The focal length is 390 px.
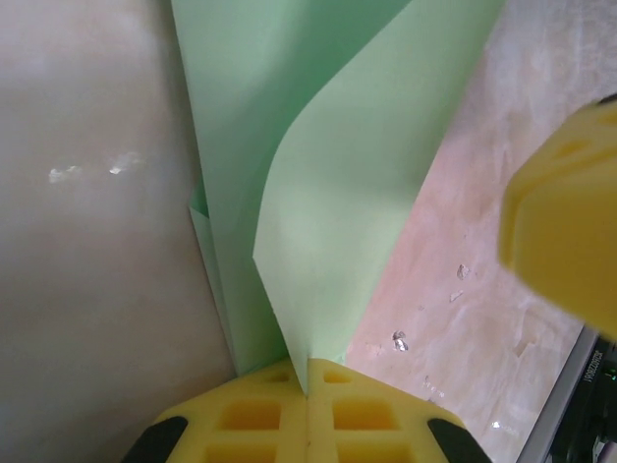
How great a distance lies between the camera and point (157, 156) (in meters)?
0.07

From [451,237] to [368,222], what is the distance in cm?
5.5

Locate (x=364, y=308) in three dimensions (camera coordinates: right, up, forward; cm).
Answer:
(1.6, -2.2, 11.0)

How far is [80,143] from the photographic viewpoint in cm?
6.0

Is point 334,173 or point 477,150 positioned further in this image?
point 477,150

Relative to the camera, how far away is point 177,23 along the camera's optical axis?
0.07m

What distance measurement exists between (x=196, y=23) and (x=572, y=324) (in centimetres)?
32.9

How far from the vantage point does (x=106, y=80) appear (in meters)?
0.06

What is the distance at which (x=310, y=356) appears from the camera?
95mm

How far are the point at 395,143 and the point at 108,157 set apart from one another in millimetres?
72

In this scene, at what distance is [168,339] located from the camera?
2.86 inches

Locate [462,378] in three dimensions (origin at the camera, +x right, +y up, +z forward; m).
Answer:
(0.066, -0.063, 0.163)

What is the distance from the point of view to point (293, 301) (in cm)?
9.0

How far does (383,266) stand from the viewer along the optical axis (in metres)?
0.12

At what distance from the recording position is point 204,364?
0.257 ft

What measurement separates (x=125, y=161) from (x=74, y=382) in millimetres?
38

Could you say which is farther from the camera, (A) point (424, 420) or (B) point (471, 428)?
(B) point (471, 428)

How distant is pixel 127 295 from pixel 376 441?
0.05 meters

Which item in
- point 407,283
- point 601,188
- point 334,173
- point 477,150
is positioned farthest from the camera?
point 477,150

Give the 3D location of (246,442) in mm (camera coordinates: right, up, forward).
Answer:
(-9, -32, 57)

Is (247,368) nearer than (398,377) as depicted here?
Yes

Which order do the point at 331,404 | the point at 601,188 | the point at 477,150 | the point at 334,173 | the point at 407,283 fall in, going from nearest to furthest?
the point at 601,188, the point at 331,404, the point at 334,173, the point at 407,283, the point at 477,150

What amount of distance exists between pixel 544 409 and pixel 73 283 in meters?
0.31
